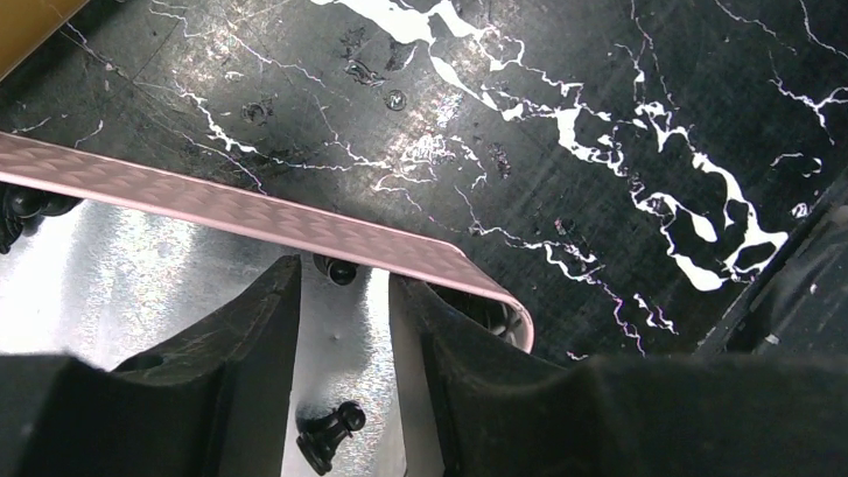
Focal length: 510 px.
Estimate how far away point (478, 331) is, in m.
0.091
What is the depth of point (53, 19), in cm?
13.7
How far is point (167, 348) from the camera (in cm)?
8.2
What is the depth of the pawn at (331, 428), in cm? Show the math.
Physical size ≈ 2.5 cm
Endpoints: (308, 460), (351, 402)
Size in pixels = √((351 − 308)² + (460 − 402)²) = 72 px
Distance = focal length × physical size ÷ size in pixels = 510 × 2.5 ÷ 72 = 17.7 cm
